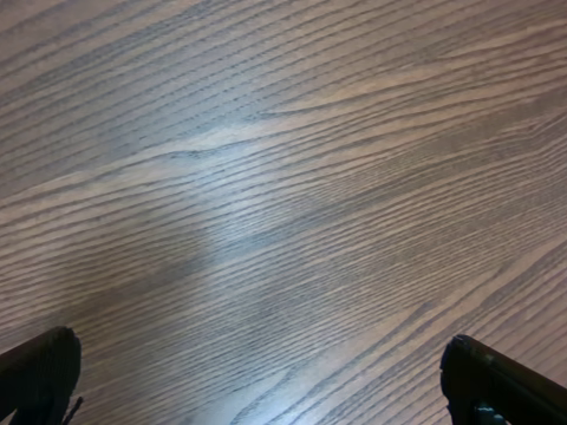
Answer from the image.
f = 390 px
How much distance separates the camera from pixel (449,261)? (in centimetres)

Roughly 28.6 cm

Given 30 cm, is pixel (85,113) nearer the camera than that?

Yes

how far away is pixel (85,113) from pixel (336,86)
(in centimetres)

Roughly 16.3 cm

